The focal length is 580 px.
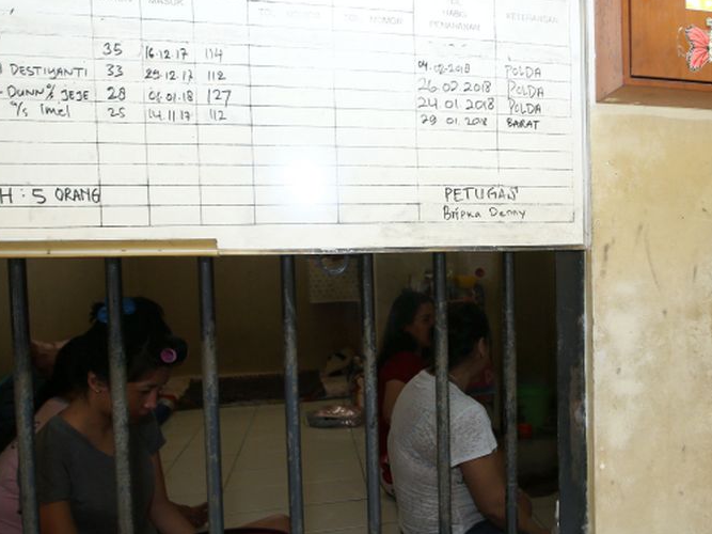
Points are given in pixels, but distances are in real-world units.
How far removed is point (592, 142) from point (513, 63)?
0.24 m

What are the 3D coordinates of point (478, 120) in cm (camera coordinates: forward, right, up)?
(115, 25, 30)

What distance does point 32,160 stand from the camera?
107 centimetres

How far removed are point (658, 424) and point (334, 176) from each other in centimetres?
88

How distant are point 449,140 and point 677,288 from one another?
0.61 m

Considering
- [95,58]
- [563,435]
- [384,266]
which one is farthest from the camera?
[384,266]

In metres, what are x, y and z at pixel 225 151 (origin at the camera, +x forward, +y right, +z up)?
(1.10, -0.23, 0.21)

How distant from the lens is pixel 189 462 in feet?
15.6

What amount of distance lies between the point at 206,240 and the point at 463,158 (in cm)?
52

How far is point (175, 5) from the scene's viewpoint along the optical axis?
108 centimetres

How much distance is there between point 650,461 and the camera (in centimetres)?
121

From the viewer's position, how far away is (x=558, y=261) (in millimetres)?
1263

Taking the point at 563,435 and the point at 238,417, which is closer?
the point at 563,435

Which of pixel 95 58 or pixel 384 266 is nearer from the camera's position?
pixel 95 58

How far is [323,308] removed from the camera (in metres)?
7.13

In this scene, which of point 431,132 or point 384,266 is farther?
point 384,266

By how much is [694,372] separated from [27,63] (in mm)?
1438

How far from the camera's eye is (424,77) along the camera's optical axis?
1131mm

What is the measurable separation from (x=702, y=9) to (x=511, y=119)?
46cm

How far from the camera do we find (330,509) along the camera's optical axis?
3.60m

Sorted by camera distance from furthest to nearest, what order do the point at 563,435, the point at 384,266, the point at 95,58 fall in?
the point at 384,266 > the point at 563,435 > the point at 95,58

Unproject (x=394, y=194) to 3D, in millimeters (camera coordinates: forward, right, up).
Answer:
(1143, 81, 143)

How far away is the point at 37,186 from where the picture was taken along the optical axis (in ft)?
3.52
